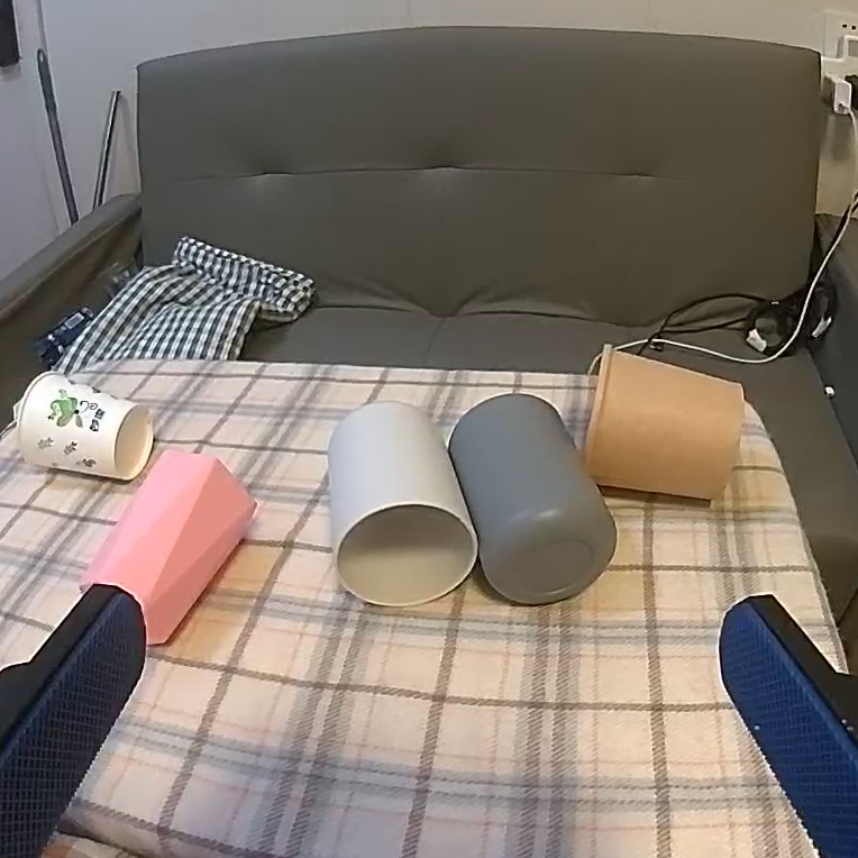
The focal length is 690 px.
Measure the width of the white cup at pixel (x=400, y=502) from the image. Use metres. Round it.
0.07 m
What does the white cup at pixel (x=400, y=502) measure lengthwise (metres)? Round it.
0.11 m
The kraft cup at pixel (x=664, y=437) vs the white cup at pixel (x=400, y=502), which is nearer the lens?
the white cup
The grey cup at pixel (x=529, y=499) and the kraft cup at pixel (x=664, y=437): distance (metres)? Round it.
0.10 m
